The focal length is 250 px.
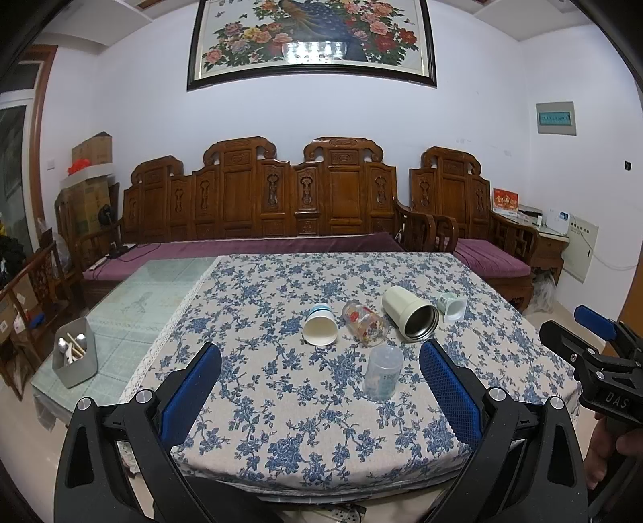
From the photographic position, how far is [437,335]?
511mm

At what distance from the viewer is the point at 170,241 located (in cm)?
154.0

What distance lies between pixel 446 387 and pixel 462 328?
541 mm

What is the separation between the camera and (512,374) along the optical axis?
1.209 ft

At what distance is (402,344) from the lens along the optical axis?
49.3 cm

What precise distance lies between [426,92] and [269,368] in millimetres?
1927

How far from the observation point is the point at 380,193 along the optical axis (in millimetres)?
1549

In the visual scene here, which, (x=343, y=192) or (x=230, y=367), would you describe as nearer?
(x=230, y=367)

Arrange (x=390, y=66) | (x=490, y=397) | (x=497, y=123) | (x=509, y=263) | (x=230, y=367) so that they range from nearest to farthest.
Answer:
(x=490, y=397)
(x=230, y=367)
(x=509, y=263)
(x=390, y=66)
(x=497, y=123)

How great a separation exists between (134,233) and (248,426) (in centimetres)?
191.8

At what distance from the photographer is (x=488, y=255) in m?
1.214

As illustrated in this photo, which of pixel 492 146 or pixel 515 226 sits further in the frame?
pixel 492 146

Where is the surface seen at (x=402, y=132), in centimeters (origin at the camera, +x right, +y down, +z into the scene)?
(56.3, -97.2, 144.5)

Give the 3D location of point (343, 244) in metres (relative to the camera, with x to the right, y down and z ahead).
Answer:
(0.130, -0.166, 1.400)

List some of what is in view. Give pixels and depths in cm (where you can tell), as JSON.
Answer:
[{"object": "carved wooden sofa", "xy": [281, 200], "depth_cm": 154.9}, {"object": "flowered glass", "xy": [364, 324]}, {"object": "white paper cup", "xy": [320, 325], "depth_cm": 48.7}, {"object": "flowered tablecloth", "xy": [281, 386], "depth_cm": 39.3}, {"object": "small pale green cup", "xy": [453, 307], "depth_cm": 54.6}, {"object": "cream steel tumbler", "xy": [410, 314], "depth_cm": 46.5}]

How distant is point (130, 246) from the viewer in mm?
1456

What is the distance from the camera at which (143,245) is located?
4.866ft

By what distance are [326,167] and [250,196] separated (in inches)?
21.05
